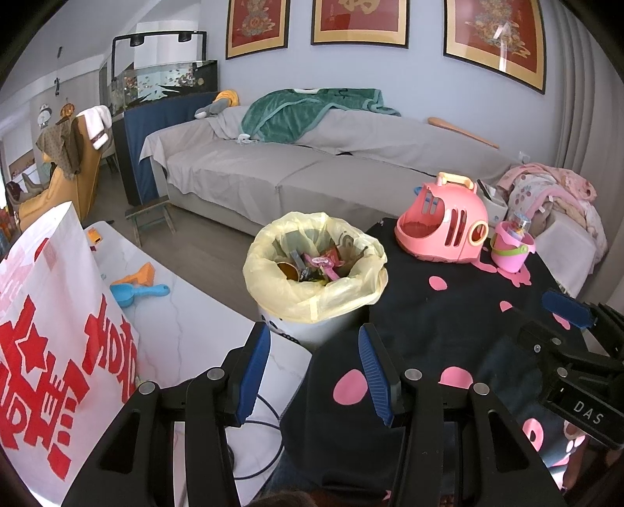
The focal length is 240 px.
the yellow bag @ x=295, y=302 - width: 257 millimetres
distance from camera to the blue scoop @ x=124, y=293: 436 millimetres
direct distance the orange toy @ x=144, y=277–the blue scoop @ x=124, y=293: 68 millimetres
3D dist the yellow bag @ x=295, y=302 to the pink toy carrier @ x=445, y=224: 308 millimetres
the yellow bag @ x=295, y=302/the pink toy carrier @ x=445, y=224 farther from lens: the pink toy carrier
